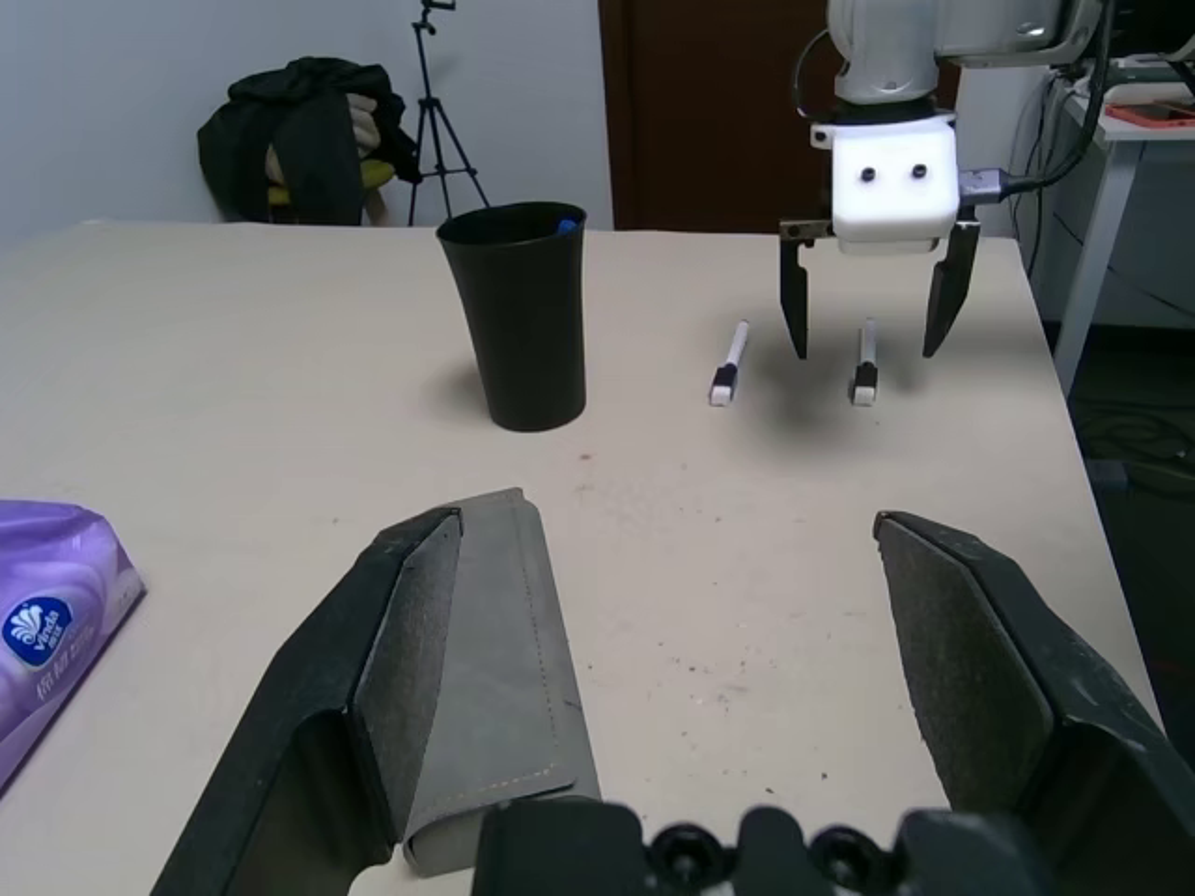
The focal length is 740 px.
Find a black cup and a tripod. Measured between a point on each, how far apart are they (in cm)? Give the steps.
Black cup: pixel (512, 252), depth ≈ 36.0 cm
Tripod: pixel (434, 116), depth ≈ 221.0 cm
Offset across the image ≈ 101.6 cm
Depth offset = 221.0 - 36.0 = 185.0 cm
Distance = √(offset across the image² + depth offset²) = √(101.6² + 185.0²) = 211.1 cm
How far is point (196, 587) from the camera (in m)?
0.34
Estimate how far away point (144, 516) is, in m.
0.39
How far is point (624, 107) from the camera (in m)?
2.06
